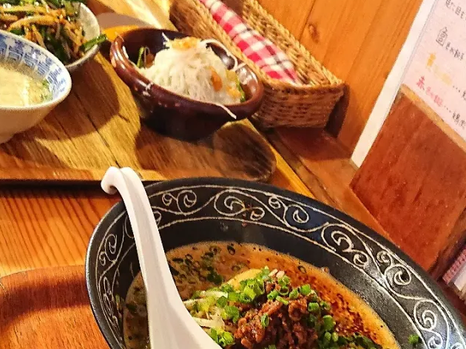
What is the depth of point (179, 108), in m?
0.667
